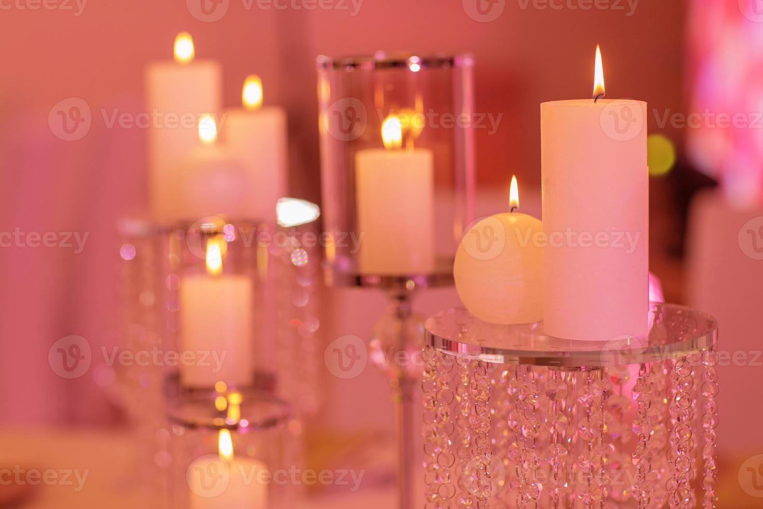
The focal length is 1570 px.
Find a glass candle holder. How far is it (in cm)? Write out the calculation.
Position in the image: (395, 165)
Edge pixels: (388, 284), (400, 55)
Span in pixels = sqrt((400 - 388)^2 + (284 - 55)^2) = 229 px
True span ≈ 19.9 cm
Depth = focal length * true span / span in pixels = 1570 * 19.9 / 229 = 136.4 cm
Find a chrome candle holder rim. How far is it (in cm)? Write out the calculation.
Position in the image: (566, 350)
Edge pixels: (424, 341), (717, 336)
Span in pixels = sqrt((717 - 424)^2 + (341 - 336)^2) = 293 px
True span ≈ 19.5 cm
Depth = focal length * true span / span in pixels = 1570 * 19.5 / 293 = 104.5 cm
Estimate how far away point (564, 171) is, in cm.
104.6
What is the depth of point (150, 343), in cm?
171.5
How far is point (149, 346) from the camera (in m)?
1.723
